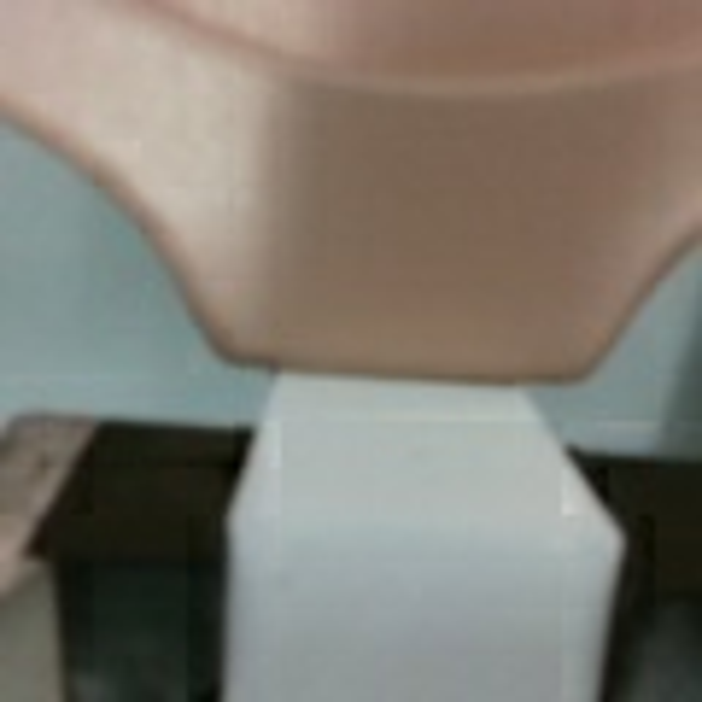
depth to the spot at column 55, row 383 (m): 0.244
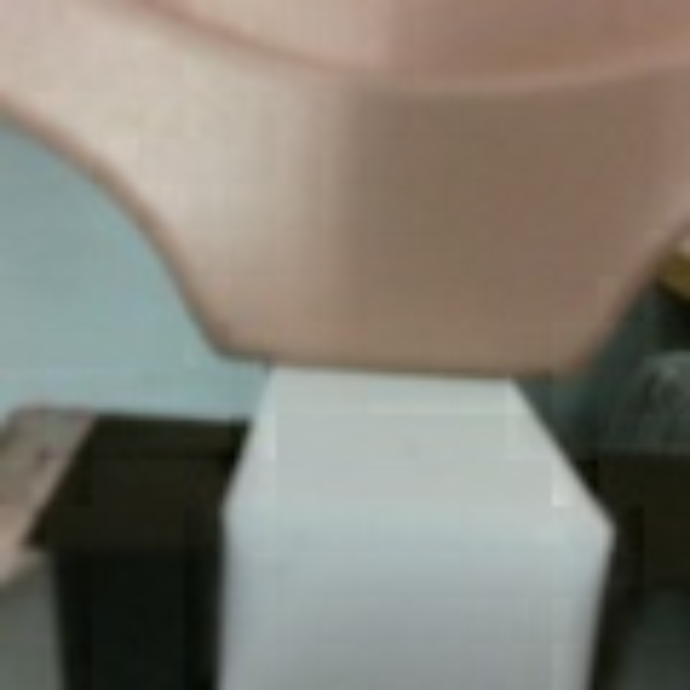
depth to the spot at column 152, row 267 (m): 0.291
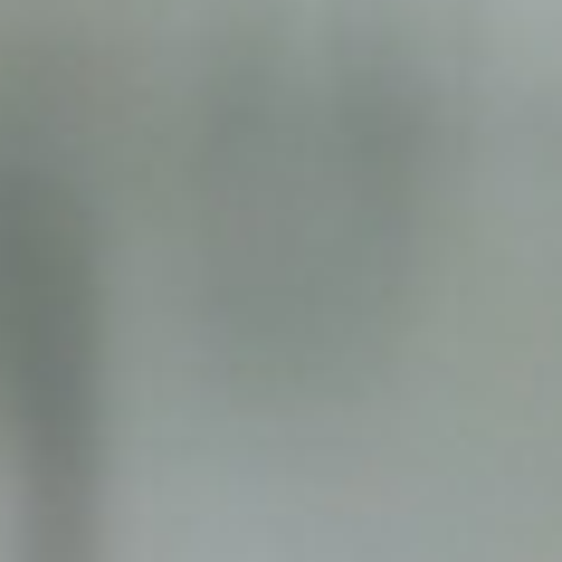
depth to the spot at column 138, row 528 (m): 0.298
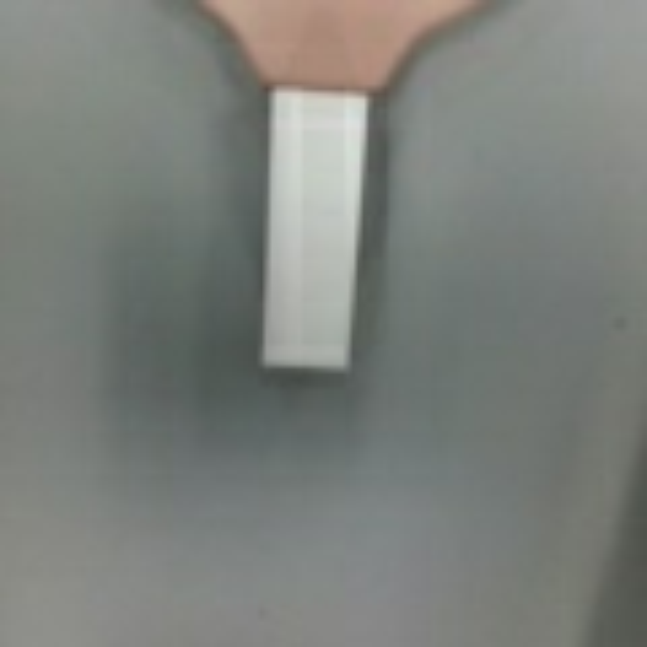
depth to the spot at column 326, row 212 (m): 0.177
